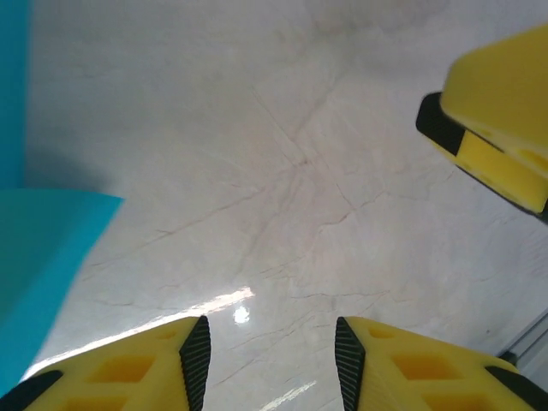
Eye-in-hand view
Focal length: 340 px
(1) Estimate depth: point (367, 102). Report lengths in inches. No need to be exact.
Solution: About 10 inches from the camera.
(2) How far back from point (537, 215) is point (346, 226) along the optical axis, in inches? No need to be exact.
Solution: The gap is 4 inches.
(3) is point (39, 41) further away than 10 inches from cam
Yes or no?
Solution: No.
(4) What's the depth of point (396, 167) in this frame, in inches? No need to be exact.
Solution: 11 inches from the camera.
